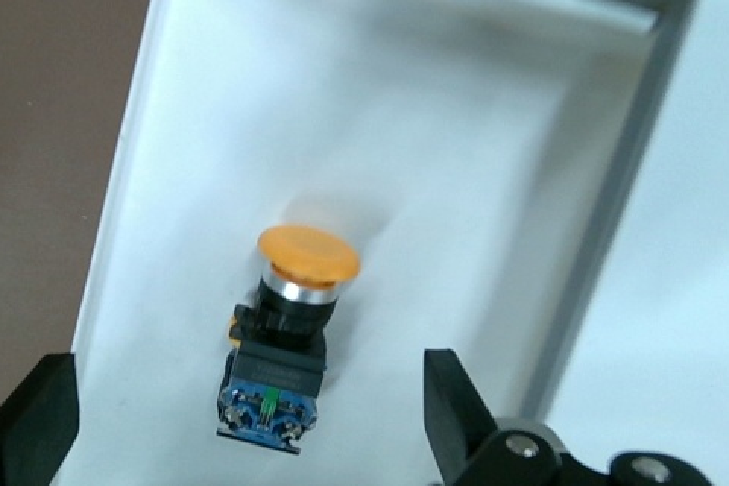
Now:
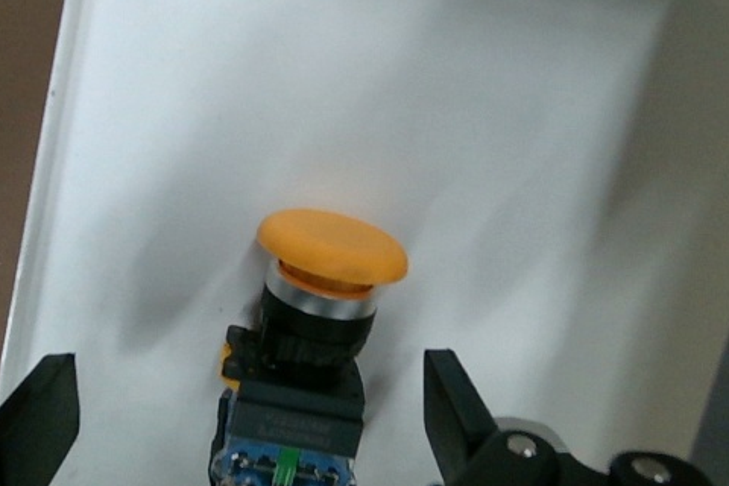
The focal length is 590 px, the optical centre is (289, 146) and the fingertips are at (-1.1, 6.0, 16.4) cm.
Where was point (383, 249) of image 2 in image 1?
[344, 257]
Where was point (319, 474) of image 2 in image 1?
[292, 408]
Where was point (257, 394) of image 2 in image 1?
[252, 350]
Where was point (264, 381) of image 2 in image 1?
[257, 342]
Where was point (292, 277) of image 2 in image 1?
[280, 273]
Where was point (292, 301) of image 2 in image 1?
[279, 289]
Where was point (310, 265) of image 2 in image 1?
[293, 266]
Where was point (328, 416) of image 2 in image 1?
[300, 369]
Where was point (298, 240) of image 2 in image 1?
[285, 248]
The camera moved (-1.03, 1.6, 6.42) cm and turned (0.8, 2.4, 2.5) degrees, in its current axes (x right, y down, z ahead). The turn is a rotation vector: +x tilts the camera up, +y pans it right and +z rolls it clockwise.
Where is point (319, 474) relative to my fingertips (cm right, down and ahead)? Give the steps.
Match in image 1: (292, 408)
Lens distortion: small
Without the rotation = (292, 408) rotated by (-0.8, -2.4, -2.5) degrees = (279, 418)
Shift in y = 418 - 474 = -56 px
Pixels from centre = 418 - 146 = 272 px
Depth = (focal length · move down - pixels from centre · move ahead) / shift = (590 · 1.6 - 272 · 6.42) / (-56) = (944 - 1746.24) / (-56) = -802.24 / (-56) = 14.3 cm
Right of the camera = (x - centre x) · depth / focal length = (319 - 289) · 14.3 / 590 = 0.7 cm
Down from the camera = (y - centre y) · depth / focal length = (474 - 146) · 14.3 / 590 = 7.9 cm
From the fingertips = (right, down, depth) - fingertips = (0.7, 7.9, 14.3) - (-1.1, 6.0, 16.4) = (1.8, 1.9, -2.1) cm
Between the fingers? no
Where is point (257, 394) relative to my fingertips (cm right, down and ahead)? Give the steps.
Match in image 1: (252, 350)
Lens distortion: small
Without the rotation = (252, 350) rotated by (-0.8, -2.4, -2.5) degrees = (236, 362)
Shift in y = 362 - 394 = -32 px
Pixels from centre = 362 - 146 = 216 px
Depth = (focal length · move down - pixels from centre · move ahead) / shift = (590 · 1.6 - 216 · 6.42) / (-32) = (944 - 1386.72) / (-32) = -442.72 / (-32) = 13.8 cm
Right of the camera = (x - centre x) · depth / focal length = (257 - 289) · 13.8 / 590 = -0.7 cm
Down from the camera = (y - centre y) · depth / focal length = (394 - 146) · 13.8 / 590 = 5.8 cm
From the fingertips = (right, down, depth) - fingertips = (-0.7, 5.8, 13.8) - (-1.1, 6.0, 16.4) = (0.4, -0.2, -2.6) cm
Between the fingers? yes
